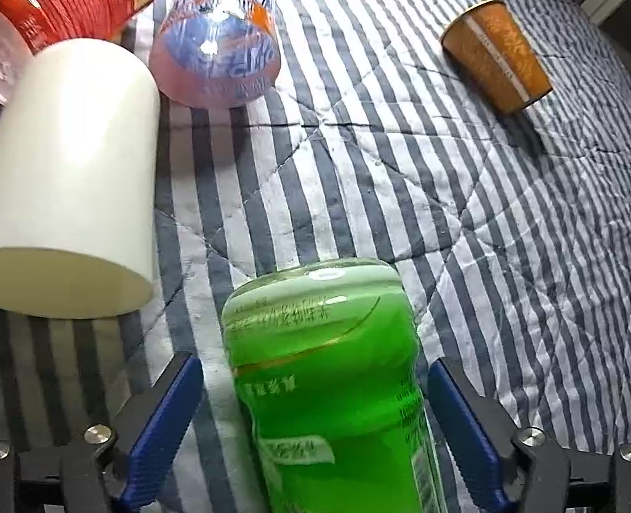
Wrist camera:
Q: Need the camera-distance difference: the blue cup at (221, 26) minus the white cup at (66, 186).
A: 6.1 cm
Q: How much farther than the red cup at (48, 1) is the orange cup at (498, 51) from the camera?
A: 13.1 cm
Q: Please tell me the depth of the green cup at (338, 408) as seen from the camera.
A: 9.8 cm
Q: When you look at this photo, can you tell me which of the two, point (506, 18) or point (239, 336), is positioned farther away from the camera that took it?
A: point (506, 18)
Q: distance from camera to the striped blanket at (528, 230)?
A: 24.0 cm
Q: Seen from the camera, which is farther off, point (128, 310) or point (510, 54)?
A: point (510, 54)
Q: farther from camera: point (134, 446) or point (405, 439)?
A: point (405, 439)
